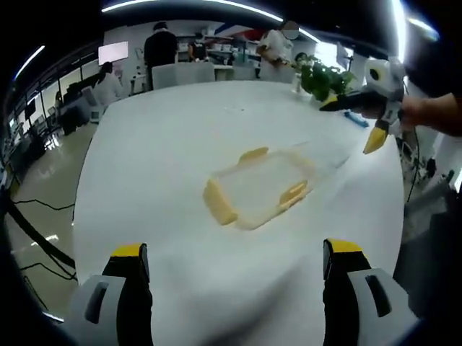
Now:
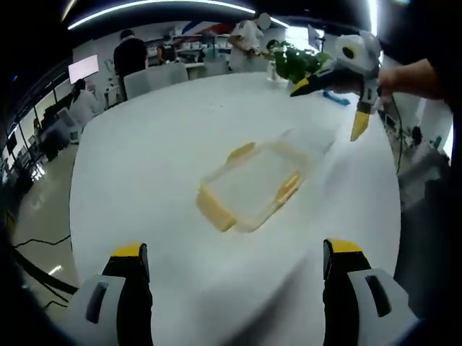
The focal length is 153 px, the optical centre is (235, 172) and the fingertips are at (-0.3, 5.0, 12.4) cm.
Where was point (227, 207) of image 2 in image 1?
[231, 203]
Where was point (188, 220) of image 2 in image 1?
[191, 211]
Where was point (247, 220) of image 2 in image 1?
[248, 219]
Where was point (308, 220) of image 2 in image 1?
[310, 227]
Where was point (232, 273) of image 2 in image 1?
[226, 266]
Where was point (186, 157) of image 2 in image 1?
[200, 152]
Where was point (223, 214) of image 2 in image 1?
[225, 209]
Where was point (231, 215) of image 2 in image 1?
[232, 210]
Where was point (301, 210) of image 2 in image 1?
[304, 217]
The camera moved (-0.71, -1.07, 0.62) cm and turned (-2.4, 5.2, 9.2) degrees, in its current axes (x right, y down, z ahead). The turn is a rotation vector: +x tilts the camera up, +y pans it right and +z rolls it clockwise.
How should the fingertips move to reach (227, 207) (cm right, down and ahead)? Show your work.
Same point in image 1: (231, 203)
Lens distortion: small
With the camera's turn undone = (231, 203) rotated by (2.4, -5.2, -9.2) degrees = (222, 198)
Shift in y = 198 - 207 = -9 px, too small to triangulate
Depth by eye: about 19.9 cm
Right of the camera = (x - centre x) * depth / focal length = (227 - 235) * 19.9 / 153 = -1.0 cm
Down from the camera = (y - centre y) * depth / focal length = (207 - 172) * 19.9 / 153 = 4.6 cm
From the fingertips = (right, down, depth) - fingertips = (-1.0, 4.6, 19.9) - (-0.3, 5.0, 12.4) = (-0.7, -0.4, 7.5) cm
Would closing now pinch that exact spot? no
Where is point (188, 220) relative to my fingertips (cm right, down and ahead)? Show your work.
Same point in image 1: (191, 211)
Lens distortion: small
With the camera's turn undone = (191, 211) rotated by (2.4, -5.2, -9.2) degrees = (183, 213)
Shift in y = 213 - 220 = -7 px, too small to triangulate
Depth by eye: about 18.6 cm
Right of the camera: about -6.2 cm
Down from the camera: about 6.3 cm
From the fingertips = (right, down, depth) - fingertips = (-6.2, 6.3, 18.6) - (-0.3, 5.0, 12.4) = (-5.9, 1.3, 6.2) cm
Would closing now pinch that exact spot? no
